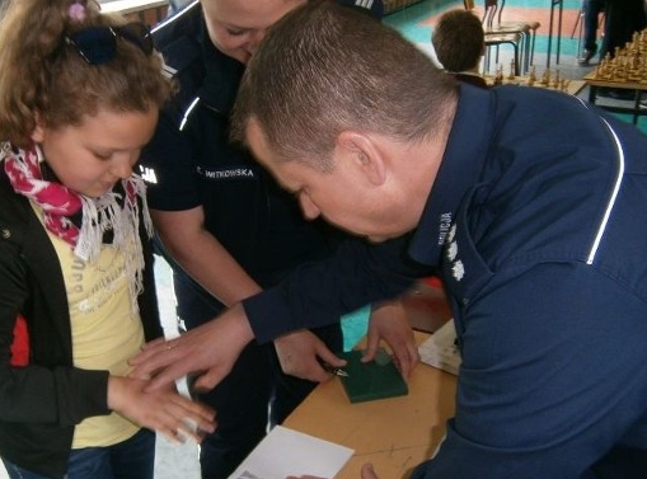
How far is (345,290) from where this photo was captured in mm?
1562

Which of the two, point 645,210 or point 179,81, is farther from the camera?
point 179,81

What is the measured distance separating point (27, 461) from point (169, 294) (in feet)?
7.85

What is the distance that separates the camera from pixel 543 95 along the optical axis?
1027 mm

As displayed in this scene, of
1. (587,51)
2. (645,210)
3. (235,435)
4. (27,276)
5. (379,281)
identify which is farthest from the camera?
(587,51)

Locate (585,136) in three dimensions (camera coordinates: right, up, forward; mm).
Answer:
(328, 129, 896)

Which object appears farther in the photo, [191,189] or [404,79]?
[191,189]

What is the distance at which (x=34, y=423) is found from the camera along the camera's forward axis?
4.35 ft

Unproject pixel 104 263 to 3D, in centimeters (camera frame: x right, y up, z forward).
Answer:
(-43, -5, 137)

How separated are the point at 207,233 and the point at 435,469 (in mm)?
943

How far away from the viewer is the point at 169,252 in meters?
1.77

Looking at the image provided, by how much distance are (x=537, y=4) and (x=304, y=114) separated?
38.4 ft

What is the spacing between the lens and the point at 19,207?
47.1 inches

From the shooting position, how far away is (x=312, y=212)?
111 centimetres

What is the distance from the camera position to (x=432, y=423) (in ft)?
4.86

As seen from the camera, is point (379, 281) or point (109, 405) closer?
point (109, 405)

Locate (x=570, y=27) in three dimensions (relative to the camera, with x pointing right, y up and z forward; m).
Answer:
(3.52, 3.03, 10.22)

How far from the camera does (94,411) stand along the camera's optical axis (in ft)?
4.23

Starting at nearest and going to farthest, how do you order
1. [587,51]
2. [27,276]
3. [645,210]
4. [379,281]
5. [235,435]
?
1. [645,210]
2. [27,276]
3. [379,281]
4. [235,435]
5. [587,51]

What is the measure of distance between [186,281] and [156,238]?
0.47 ft

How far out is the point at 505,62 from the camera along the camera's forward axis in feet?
27.8

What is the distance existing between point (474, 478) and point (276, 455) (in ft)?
2.05

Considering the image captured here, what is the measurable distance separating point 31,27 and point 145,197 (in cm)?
46
